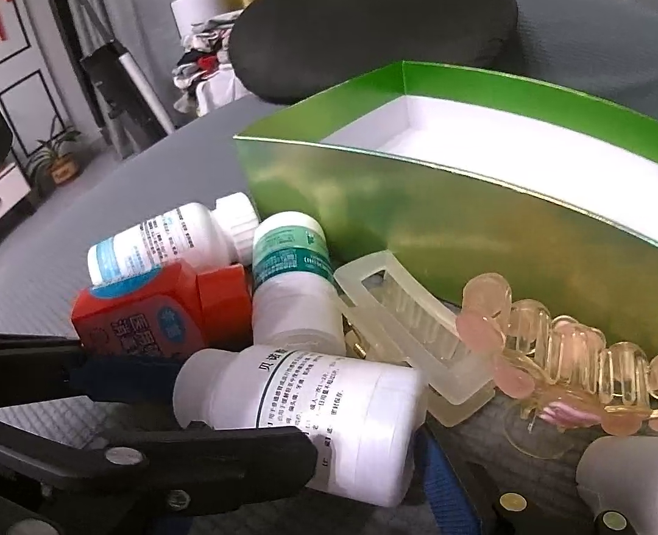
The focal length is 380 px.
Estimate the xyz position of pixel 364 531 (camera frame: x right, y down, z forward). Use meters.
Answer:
(0.013, 0.086, 0.102)

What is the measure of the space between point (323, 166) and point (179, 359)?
0.349ft

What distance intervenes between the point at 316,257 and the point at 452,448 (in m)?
0.107

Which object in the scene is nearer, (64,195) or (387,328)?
(387,328)

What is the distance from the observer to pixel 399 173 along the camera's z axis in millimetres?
146

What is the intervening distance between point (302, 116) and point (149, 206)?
0.538 feet

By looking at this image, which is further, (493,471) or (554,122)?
(554,122)

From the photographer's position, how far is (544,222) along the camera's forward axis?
116 mm

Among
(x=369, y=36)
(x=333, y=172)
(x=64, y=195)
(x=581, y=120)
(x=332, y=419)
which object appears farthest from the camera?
(x=64, y=195)

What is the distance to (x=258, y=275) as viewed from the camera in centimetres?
16.7

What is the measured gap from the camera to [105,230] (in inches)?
11.51

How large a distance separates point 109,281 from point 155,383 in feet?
0.182

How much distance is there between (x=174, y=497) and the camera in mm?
55

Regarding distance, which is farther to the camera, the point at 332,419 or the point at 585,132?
the point at 585,132

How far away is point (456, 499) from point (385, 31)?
0.425 meters

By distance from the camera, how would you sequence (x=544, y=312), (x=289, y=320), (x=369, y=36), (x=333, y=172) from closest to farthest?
(x=544, y=312)
(x=289, y=320)
(x=333, y=172)
(x=369, y=36)

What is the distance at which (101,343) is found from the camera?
0.447ft

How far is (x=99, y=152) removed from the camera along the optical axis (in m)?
2.038

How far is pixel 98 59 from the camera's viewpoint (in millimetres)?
949

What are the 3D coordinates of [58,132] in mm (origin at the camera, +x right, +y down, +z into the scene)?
(-1614, -913, 1770)

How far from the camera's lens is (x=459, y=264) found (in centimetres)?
15.5

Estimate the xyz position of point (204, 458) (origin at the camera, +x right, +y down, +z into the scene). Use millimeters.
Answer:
(-25, 37, 65)

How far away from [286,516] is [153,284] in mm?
104
